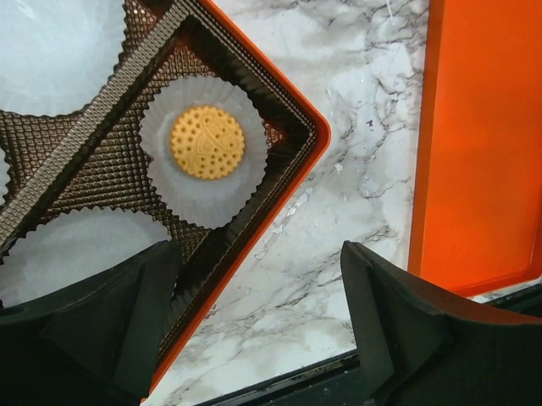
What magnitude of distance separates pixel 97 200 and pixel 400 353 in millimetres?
185

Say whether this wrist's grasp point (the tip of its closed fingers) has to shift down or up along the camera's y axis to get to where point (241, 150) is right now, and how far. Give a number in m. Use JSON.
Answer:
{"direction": "up", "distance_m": 0.056}

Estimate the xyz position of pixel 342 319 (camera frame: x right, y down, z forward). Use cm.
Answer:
(6.3, 10.3, 30.5)

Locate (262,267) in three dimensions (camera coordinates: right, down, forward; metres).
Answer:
(-0.009, 0.048, 0.263)

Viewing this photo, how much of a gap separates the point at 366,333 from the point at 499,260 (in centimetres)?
34.7

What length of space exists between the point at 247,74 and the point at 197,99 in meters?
0.039

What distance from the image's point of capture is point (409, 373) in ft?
0.259

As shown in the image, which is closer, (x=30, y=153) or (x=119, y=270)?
(x=119, y=270)

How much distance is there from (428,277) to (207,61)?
11.33 inches

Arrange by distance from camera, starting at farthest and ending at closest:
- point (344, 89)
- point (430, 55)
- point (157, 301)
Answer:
point (430, 55)
point (344, 89)
point (157, 301)

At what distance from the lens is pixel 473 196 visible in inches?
13.42

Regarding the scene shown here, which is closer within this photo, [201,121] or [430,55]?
[201,121]

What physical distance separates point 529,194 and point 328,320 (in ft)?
0.923

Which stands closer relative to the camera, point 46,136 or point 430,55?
point 46,136

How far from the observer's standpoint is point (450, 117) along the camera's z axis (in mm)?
308

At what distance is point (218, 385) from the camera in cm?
26.7

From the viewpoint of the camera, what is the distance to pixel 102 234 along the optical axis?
0.199 metres

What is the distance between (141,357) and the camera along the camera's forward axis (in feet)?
0.353

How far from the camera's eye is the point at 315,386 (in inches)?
12.11

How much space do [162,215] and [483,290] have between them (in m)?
0.348

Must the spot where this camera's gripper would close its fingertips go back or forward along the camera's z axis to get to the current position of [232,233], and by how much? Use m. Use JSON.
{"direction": "forward", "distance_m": 0.061}

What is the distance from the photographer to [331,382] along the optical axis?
0.314 meters

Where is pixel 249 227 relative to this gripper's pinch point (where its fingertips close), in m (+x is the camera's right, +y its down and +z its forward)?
(-0.008, -0.006, 0.055)

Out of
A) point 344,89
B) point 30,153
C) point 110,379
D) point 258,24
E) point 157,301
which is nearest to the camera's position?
point 110,379

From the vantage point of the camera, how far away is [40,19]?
0.583 ft

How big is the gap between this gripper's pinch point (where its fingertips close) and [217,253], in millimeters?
68

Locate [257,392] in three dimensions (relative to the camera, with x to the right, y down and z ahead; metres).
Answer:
(-0.014, 0.160, 0.284)
